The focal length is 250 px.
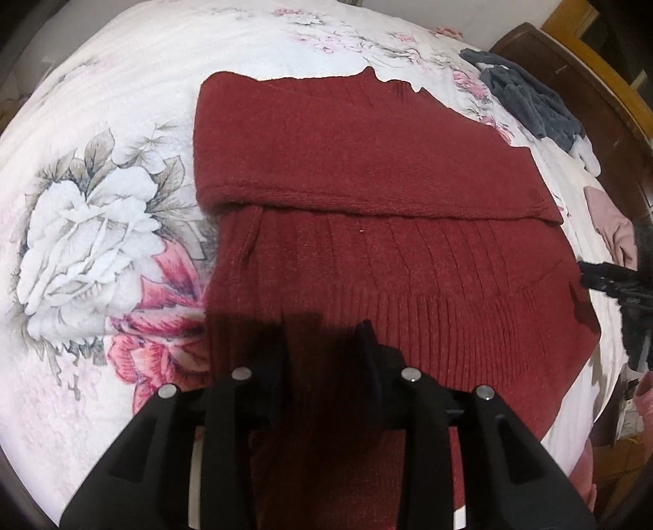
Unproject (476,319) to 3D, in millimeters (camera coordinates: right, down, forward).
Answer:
(101, 35, 147)

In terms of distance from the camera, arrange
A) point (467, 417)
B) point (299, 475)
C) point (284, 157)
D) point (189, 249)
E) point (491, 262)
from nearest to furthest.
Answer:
point (467, 417)
point (299, 475)
point (189, 249)
point (284, 157)
point (491, 262)

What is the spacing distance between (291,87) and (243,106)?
8.6 centimetres

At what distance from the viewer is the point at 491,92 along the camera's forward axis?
0.57 metres

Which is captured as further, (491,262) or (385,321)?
(491,262)

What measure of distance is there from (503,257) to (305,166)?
18.8cm

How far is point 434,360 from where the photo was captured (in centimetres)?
12.4

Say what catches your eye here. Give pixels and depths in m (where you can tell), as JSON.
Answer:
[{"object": "red sweater", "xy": [367, 253], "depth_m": 0.144}, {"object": "dark garment", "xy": [530, 102]}, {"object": "floral bedspread", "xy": [102, 203]}, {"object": "sleeve", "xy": [367, 162], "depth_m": 0.183}]

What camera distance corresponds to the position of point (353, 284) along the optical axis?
5.13 inches

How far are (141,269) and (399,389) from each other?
0.13 metres

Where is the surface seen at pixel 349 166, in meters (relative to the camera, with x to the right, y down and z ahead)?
(0.016, -0.075, 0.175)

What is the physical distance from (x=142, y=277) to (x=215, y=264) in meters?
0.04

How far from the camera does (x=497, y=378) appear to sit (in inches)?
5.10

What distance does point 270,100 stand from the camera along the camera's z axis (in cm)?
18.3

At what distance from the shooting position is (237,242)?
0.12 metres

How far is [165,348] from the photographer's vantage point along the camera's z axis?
96mm

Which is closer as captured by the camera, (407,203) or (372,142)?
(407,203)

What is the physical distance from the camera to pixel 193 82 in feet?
0.65
